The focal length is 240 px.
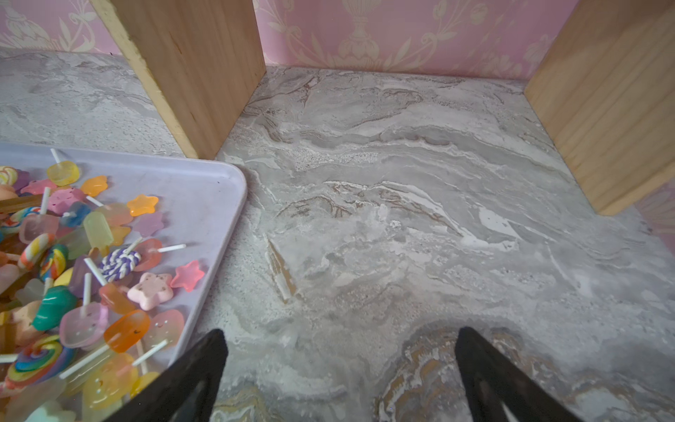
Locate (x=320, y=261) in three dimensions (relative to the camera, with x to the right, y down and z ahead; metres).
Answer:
(-0.014, 0.040, 0.186)

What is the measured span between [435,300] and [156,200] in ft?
0.80

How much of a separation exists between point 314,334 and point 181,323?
8.8 cm

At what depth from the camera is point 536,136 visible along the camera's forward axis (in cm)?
27.8

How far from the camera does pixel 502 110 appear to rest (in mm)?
308

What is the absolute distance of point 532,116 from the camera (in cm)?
30.1

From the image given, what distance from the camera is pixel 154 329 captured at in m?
0.15

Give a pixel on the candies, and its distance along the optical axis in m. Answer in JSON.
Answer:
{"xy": [91, 277], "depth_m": 0.155}

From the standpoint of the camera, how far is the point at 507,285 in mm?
178

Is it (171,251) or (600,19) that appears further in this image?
(600,19)

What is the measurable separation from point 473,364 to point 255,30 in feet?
1.24

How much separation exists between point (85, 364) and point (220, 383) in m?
0.08

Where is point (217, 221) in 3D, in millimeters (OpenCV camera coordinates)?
(-103, 11, 202)

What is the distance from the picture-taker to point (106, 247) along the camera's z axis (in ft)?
0.58

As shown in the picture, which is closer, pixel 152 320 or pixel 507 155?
pixel 152 320

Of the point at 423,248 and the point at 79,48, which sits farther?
the point at 79,48

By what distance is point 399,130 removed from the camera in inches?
11.06

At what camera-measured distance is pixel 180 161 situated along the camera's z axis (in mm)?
227
